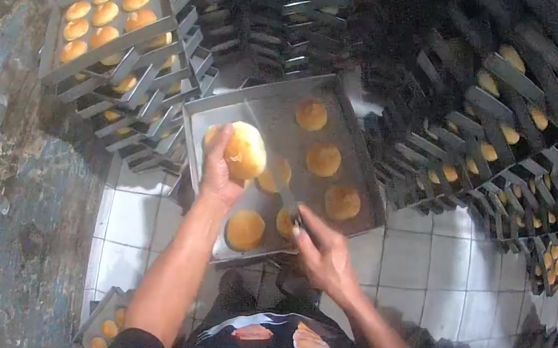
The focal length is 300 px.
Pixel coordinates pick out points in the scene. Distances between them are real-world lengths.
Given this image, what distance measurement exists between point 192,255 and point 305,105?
1.837 ft

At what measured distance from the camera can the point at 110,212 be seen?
1435 mm

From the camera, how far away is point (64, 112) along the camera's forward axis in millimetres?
1028

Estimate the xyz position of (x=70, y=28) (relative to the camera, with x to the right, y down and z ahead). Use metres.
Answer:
(-0.653, -0.507, 0.699)

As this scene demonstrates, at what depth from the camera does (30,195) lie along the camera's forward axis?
0.85 metres

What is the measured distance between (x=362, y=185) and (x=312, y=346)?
494 mm

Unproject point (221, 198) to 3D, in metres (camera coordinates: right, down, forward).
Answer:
(-0.093, 0.040, 0.471)

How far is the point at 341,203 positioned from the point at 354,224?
64mm

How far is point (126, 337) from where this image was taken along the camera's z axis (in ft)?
0.97

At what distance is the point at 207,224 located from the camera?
44.8 cm

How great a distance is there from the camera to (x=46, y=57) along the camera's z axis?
0.70 m

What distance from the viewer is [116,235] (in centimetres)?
142.3

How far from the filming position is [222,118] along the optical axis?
85.3 centimetres

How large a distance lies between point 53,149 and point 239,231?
93.7cm

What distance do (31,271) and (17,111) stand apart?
2.174 feet

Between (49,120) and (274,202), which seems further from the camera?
(49,120)

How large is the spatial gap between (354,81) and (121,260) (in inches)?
69.82

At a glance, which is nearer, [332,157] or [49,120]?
[332,157]

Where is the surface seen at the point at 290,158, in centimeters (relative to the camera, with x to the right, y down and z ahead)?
(3.3, -4.4, 81.8)

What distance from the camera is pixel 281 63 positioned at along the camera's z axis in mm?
1449
